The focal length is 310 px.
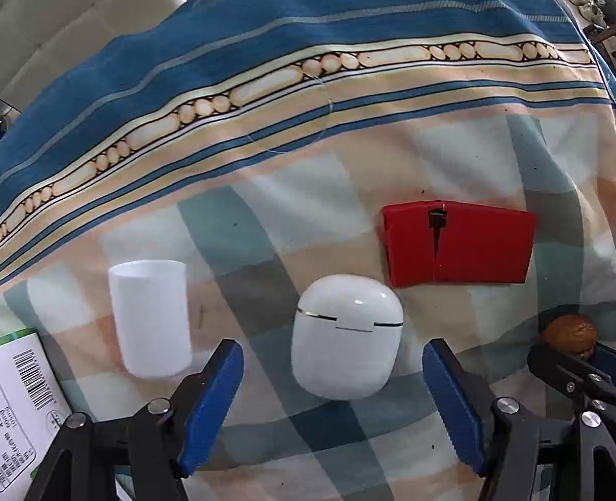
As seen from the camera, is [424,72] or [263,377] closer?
[424,72]

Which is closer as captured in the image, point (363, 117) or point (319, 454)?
point (363, 117)

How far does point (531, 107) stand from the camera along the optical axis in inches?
4.02

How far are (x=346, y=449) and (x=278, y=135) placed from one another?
0.498 ft

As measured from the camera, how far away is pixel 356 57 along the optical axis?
0.343 ft

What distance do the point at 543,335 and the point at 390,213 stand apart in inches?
4.49

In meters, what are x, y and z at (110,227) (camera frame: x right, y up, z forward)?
(-0.090, 0.011, 0.121)

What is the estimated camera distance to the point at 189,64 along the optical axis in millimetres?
107

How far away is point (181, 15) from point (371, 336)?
17.2cm

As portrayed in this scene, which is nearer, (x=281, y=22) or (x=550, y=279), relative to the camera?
(x=281, y=22)

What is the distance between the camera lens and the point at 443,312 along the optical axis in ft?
0.426

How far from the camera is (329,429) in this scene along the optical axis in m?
0.137

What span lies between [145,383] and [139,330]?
0.050 meters

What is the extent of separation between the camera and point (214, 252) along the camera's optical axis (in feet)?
0.411

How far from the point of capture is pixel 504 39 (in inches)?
3.82

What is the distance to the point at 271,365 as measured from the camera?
133 millimetres

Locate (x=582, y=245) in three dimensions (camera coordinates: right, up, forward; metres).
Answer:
(0.140, 0.004, 0.114)

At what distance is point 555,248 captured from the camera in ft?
0.390

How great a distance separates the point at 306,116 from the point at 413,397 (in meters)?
0.136

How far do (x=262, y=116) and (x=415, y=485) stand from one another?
0.693 feet

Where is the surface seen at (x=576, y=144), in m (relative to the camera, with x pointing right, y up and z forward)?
(0.129, 0.053, 0.102)
